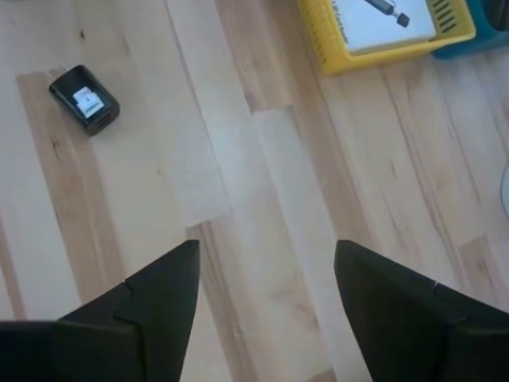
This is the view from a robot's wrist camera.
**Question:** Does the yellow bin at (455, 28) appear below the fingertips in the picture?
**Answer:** Nope.

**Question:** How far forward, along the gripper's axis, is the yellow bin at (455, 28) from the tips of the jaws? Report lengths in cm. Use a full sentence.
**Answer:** The fingertips would draw level with the yellow bin at (455, 28) after a forward move of 27.2 cm.

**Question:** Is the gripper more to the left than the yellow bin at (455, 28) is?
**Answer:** Yep.

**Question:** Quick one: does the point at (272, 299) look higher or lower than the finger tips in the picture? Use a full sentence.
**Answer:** The point at (272, 299) is lower in the picture.

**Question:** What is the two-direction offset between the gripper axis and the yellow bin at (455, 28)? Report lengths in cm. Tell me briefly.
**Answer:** Shift 20.3 cm to the right and 9.0 cm up.

